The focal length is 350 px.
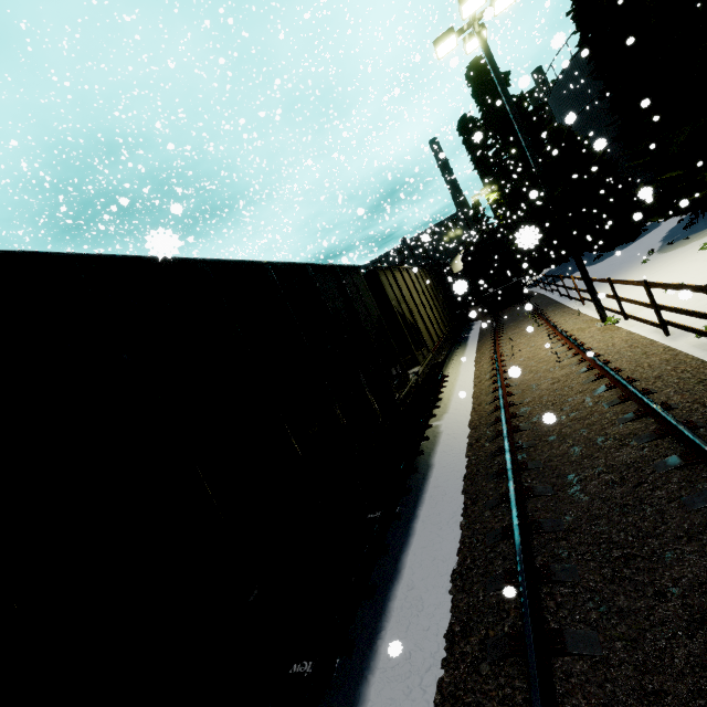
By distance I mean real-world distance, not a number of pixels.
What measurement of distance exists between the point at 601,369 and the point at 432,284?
10170mm

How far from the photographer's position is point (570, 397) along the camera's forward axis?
7000mm

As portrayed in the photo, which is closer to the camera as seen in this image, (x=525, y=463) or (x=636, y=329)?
(x=525, y=463)

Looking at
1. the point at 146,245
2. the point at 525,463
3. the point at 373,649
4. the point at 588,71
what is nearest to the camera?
the point at 146,245

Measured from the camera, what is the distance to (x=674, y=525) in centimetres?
338

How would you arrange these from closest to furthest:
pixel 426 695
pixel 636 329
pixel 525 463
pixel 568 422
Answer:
pixel 426 695, pixel 525 463, pixel 568 422, pixel 636 329

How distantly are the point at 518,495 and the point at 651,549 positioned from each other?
155 centimetres

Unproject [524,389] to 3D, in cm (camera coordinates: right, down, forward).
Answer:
(411, 86, 852)

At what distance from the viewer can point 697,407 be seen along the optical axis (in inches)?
192

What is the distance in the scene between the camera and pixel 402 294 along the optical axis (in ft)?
34.8

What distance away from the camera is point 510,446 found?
19.7 ft

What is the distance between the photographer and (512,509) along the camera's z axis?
4.28 metres

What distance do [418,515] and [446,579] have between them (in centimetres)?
135

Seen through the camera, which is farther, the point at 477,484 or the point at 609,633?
the point at 477,484

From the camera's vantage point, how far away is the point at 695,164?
13.0 m

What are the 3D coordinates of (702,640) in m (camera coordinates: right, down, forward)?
(2.43, 2.00, 2.46)

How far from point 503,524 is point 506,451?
147 cm

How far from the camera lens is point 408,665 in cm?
330

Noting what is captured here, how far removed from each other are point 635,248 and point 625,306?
10405mm

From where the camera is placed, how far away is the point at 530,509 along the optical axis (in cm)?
445

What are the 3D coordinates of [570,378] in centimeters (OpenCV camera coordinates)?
(485, 55, 789)

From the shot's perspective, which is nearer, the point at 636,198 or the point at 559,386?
the point at 559,386

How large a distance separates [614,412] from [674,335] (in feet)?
12.7
